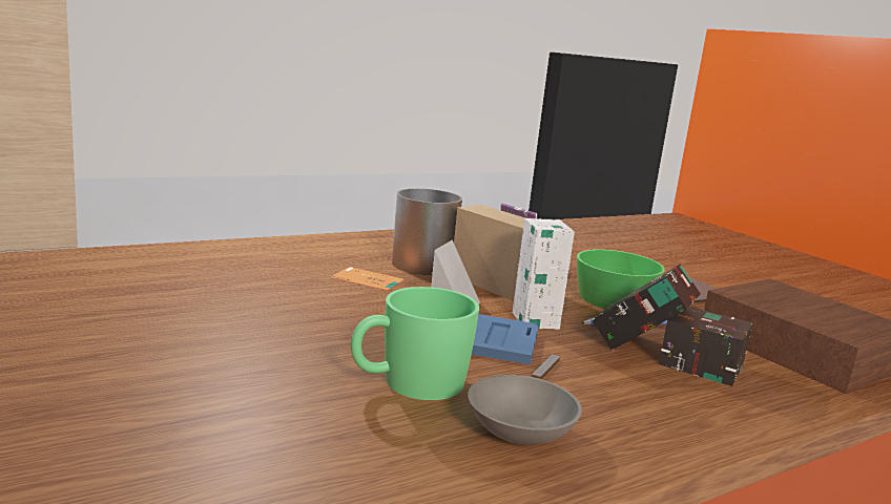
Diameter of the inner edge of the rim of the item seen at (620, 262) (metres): 0.112 meters
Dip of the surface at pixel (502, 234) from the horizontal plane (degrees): 90°
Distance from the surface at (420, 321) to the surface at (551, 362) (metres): 0.191 meters
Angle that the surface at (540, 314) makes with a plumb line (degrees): 0°
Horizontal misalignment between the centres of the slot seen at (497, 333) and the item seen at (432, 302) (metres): 0.136 meters
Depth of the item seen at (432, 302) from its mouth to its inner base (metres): 0.078 meters
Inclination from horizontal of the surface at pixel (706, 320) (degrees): 0°
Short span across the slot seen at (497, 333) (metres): 0.021 meters
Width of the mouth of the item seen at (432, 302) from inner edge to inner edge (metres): 0.082 meters
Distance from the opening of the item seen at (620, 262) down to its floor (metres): 0.047 meters
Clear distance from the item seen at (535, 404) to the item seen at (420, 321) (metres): 0.026 meters
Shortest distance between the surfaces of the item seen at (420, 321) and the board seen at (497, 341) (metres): 0.046 meters
